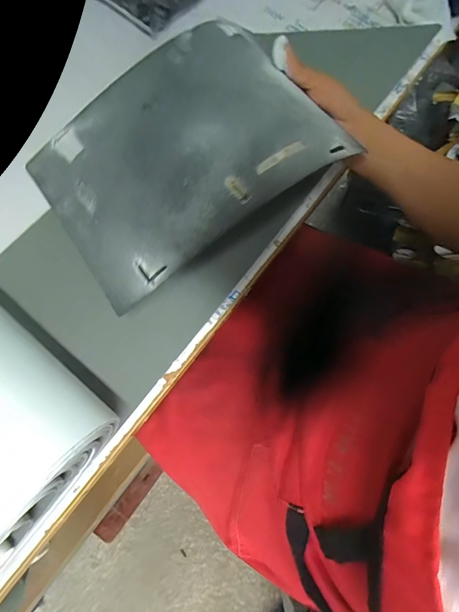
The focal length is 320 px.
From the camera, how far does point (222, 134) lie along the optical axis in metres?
0.323

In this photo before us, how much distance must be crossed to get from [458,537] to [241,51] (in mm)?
466

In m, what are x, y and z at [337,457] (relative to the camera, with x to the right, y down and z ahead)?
(0.099, 0.140, 0.292)

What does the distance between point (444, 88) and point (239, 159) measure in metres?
0.653

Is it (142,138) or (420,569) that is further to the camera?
(142,138)

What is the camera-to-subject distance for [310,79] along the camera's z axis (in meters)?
0.369

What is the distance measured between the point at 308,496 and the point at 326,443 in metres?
0.059

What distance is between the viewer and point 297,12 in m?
0.544

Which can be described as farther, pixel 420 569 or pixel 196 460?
pixel 196 460

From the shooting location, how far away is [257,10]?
1.854 ft

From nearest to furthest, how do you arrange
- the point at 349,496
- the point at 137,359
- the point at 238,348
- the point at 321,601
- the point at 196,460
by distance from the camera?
the point at 349,496 → the point at 321,601 → the point at 196,460 → the point at 137,359 → the point at 238,348

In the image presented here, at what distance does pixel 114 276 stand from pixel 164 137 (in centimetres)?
15.6

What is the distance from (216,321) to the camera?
408 mm

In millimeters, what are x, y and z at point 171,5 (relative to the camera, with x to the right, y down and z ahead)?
(-98, -505, 531)

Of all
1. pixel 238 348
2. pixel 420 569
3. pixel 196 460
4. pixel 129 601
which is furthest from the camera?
pixel 129 601

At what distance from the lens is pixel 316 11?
54.3cm

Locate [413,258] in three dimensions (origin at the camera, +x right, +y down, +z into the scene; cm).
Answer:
(40.9, -10.6, 70.6)

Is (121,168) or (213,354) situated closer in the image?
(121,168)

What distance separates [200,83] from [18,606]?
117.4 cm

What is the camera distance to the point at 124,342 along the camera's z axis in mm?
464

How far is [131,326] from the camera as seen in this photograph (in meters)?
0.463

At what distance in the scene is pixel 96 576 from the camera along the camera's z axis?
95.2 cm

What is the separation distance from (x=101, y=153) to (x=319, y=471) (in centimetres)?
40.6
